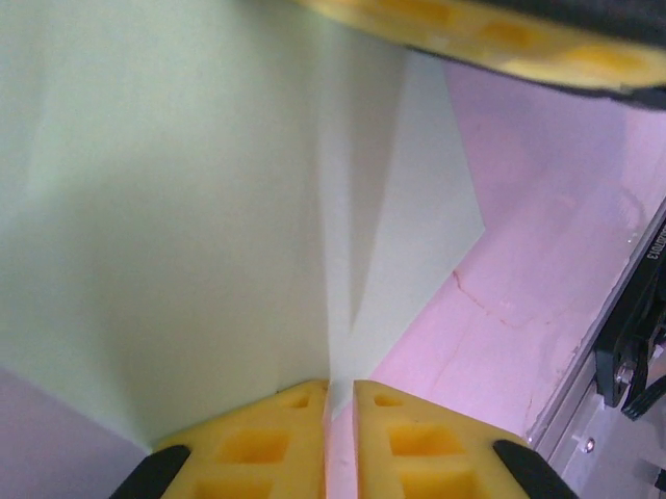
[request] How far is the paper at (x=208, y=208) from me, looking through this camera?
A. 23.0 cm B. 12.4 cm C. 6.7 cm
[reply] C
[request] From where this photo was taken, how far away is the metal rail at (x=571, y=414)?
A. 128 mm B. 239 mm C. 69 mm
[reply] B
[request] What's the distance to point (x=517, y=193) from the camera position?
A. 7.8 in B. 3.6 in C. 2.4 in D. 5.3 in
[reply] D
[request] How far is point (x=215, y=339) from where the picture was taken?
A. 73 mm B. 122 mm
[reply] A
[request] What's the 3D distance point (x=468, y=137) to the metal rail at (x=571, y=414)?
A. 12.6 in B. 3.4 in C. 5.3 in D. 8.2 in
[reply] D
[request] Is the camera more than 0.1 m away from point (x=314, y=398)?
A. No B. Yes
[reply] A
